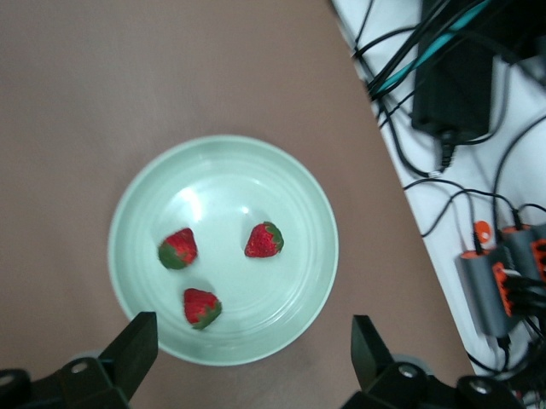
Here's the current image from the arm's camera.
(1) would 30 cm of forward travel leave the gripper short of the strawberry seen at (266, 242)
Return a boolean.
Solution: False
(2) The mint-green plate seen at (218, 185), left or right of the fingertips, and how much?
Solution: Maybe 4.3 cm to the left.
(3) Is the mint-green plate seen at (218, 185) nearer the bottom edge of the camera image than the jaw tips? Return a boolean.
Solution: False.
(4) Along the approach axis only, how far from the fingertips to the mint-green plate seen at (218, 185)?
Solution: 15.4 cm along the approach axis.
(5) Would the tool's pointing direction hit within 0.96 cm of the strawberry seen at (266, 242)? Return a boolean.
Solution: False
